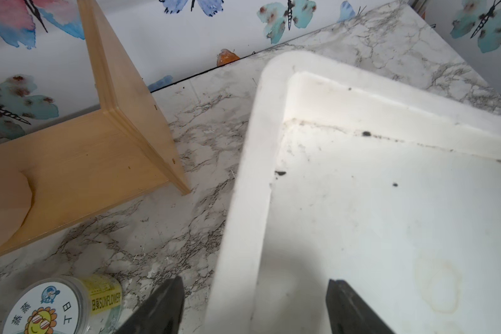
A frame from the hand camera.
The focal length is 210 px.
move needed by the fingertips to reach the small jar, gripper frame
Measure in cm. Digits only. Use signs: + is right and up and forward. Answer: [-19.8, -14.1, 7.4]
